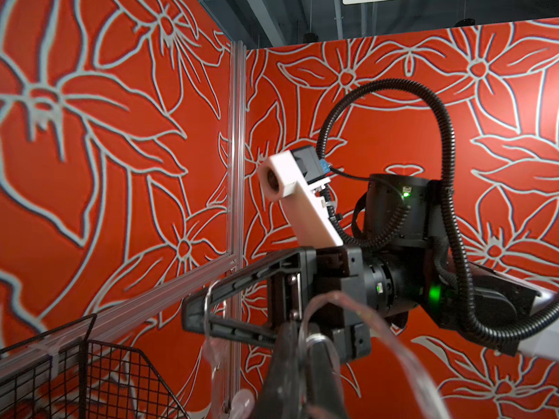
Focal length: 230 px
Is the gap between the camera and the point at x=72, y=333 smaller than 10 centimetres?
No

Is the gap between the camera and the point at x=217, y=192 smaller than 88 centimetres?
Yes

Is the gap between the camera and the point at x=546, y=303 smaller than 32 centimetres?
Yes

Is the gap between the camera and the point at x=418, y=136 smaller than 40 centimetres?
No

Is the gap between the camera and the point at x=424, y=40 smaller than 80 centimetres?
Yes

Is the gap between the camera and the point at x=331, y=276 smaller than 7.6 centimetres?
No

